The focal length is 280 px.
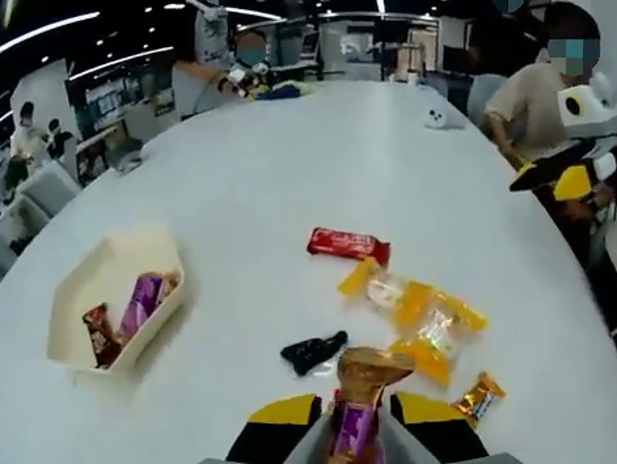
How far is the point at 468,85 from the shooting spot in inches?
88.48

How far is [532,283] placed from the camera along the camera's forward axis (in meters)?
0.22

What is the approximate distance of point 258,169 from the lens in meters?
0.49

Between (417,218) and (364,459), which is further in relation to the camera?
(417,218)

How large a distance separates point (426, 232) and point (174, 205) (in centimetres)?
39.0

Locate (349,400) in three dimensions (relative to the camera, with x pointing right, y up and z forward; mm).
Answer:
(16, -74, 105)

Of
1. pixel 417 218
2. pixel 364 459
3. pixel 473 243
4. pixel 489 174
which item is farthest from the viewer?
pixel 489 174

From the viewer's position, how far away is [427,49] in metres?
4.28

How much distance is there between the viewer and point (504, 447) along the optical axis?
0.11 m

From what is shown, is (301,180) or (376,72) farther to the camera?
(376,72)

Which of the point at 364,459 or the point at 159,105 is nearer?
the point at 364,459

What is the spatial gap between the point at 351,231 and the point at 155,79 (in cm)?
559.8

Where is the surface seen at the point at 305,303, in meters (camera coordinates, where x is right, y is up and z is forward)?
(-0.003, -0.063, 0.241)

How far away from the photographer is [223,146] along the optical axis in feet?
2.15

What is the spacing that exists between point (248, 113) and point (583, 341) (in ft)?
3.62

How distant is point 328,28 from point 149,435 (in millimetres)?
5968

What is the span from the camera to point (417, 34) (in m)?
4.15

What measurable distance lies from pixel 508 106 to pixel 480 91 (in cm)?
43.6

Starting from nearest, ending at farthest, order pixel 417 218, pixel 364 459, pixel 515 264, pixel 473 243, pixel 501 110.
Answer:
1. pixel 364 459
2. pixel 515 264
3. pixel 473 243
4. pixel 417 218
5. pixel 501 110

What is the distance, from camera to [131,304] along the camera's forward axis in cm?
22.7

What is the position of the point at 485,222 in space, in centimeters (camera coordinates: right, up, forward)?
(22.7, 1.9, 30.8)

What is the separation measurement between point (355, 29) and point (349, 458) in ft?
19.48

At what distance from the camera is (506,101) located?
2.552ft
